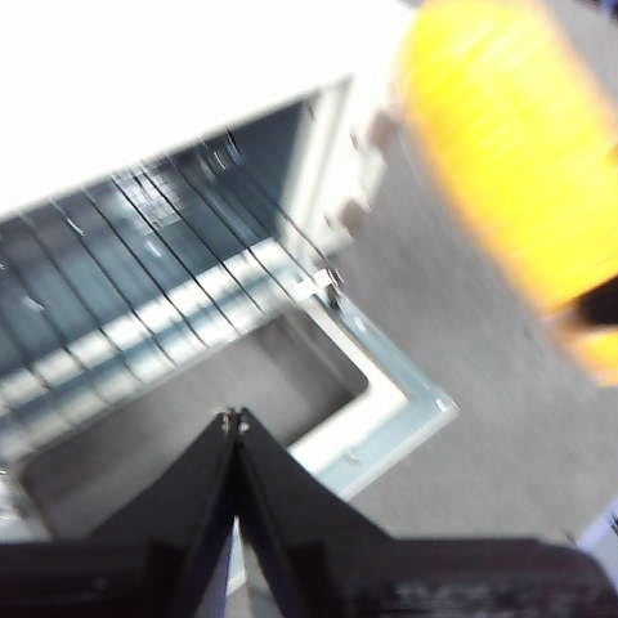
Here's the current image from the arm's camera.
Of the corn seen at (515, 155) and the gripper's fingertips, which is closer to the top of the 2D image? The corn seen at (515, 155) is closer to the top edge than the gripper's fingertips.
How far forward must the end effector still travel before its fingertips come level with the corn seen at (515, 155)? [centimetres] Still 7.9 centimeters.
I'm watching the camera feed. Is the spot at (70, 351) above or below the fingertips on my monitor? The spot at (70, 351) appears above the fingertips in the image.
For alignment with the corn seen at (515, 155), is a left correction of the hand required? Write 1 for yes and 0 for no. 0
